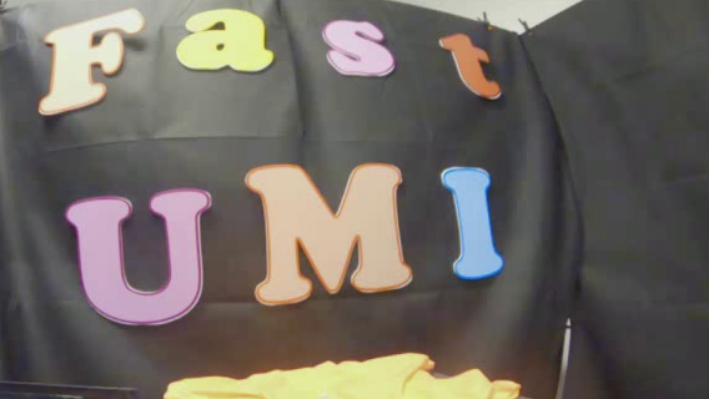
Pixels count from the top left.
Q1. Tell me the distance from the viewpoint to the surface at <497, 200>. [metres]
A1. 1.020 meters

Q2. Estimate the true distance between the surface at <471, 67> and the surface at <463, 145>. [metres]
A2. 0.332 meters

Q3. Is distance camera to the surface at <471, 67> smaller than 0.6 meters?
A3. no

Q4. How far apart are the surface at <222, 358> and the surface at <261, 30> in real space, point to point in metres?
A4. 0.896 meters

Q5. does the surface at <222, 358> sit closer to the lens than the surface at <463, 145> does
A5. yes

Q6. Distance of the surface at <467, 393> from the lens in metres?
A6. 0.341 meters

Q7. is the surface at <261, 30> more distant from the lens than the surface at <151, 374>
A7. yes

Q8. Calculate the distance from the surface at <151, 374> to the surface at <467, 393>. [metres]
A8. 0.628 meters

